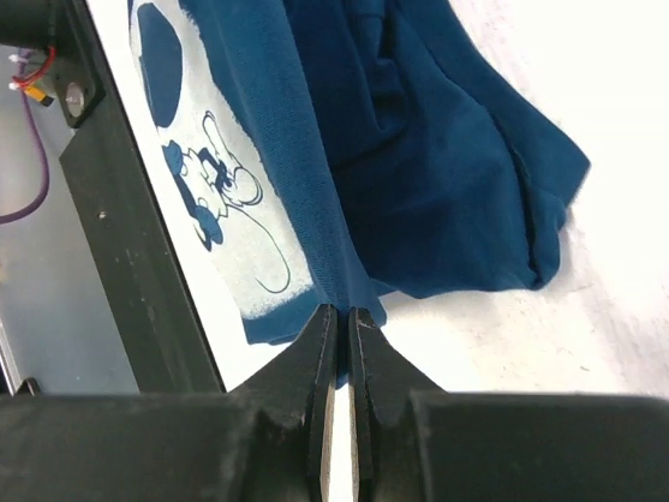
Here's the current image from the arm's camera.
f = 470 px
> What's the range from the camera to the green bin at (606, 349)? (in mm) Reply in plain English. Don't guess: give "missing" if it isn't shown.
missing
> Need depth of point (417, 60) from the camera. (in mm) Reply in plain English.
The depth of point (417, 60) is 214 millimetres.
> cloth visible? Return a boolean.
true
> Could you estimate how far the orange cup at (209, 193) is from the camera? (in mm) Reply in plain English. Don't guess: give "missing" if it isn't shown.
missing
